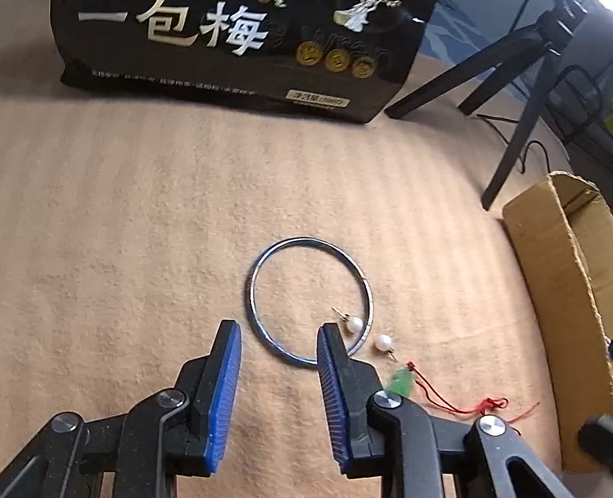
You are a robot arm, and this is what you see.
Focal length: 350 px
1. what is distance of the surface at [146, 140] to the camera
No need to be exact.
around 185 millimetres
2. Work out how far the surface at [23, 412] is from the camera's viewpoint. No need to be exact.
around 104 millimetres
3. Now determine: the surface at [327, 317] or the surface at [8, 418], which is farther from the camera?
the surface at [327, 317]
